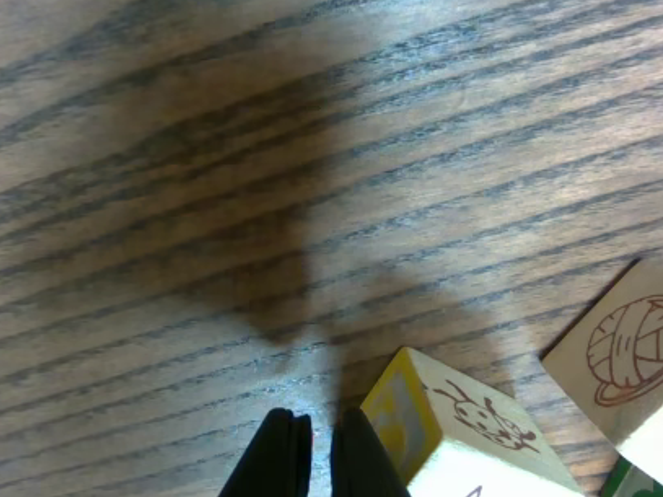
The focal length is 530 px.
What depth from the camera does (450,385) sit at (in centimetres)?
10.4

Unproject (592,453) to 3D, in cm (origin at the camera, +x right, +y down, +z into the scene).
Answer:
(6.1, 4.8, 12.6)

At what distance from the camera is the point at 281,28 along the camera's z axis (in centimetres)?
9.1

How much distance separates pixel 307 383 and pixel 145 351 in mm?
35

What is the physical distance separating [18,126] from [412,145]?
72mm

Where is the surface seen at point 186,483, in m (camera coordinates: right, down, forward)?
(-0.033, 0.054, 0.120)

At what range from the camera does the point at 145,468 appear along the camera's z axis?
117mm

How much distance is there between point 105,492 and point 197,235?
67 mm

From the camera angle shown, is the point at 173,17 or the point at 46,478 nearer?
the point at 173,17

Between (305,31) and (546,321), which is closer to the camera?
(305,31)

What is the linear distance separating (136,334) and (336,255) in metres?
0.044

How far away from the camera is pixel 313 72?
0.307 feet

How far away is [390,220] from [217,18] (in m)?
0.048

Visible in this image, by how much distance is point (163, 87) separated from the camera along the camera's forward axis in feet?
0.302

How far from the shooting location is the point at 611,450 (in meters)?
0.126

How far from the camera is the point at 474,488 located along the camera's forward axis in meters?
0.087

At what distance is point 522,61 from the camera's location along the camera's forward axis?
3.79 inches

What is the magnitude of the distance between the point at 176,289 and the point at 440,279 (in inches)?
2.09

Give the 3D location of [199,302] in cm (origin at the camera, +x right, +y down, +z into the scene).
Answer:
(-2.7, 1.1, 10.6)

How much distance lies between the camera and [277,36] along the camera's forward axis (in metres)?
0.091
